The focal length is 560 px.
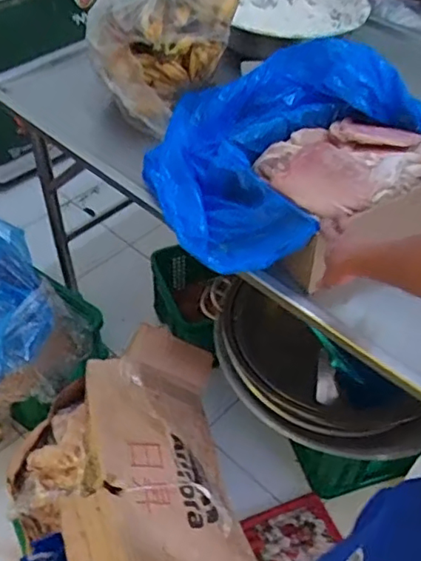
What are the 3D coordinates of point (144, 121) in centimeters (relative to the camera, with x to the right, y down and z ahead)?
(-15.3, -37.0, 131.4)

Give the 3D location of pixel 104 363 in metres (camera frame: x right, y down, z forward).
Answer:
(-0.239, 0.188, 1.263)

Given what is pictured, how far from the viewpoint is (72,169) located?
5.154ft

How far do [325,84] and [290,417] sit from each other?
72.7cm

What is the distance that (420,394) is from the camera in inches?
36.38

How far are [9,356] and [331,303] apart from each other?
2.590 ft

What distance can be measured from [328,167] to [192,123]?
0.301 meters

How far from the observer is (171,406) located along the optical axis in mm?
1304

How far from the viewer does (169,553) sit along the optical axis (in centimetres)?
104.3

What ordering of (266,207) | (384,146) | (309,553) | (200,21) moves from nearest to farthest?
(266,207)
(384,146)
(200,21)
(309,553)

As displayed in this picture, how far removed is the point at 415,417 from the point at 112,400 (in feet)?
2.125

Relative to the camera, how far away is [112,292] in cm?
206.3

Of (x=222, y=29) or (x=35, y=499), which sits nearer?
(x=35, y=499)

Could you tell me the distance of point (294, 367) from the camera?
145.5cm

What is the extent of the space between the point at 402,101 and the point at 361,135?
0.122 metres

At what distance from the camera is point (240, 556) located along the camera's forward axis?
1.150 m

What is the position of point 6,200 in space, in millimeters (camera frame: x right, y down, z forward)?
(-807, -317, 2211)

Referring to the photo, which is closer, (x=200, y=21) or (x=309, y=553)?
(x=200, y=21)

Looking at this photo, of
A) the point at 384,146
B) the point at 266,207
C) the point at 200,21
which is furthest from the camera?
the point at 200,21

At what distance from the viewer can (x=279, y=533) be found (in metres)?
1.460

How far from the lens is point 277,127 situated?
45.52 inches

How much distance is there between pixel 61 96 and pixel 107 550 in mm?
1058

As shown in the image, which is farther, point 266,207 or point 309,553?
point 309,553
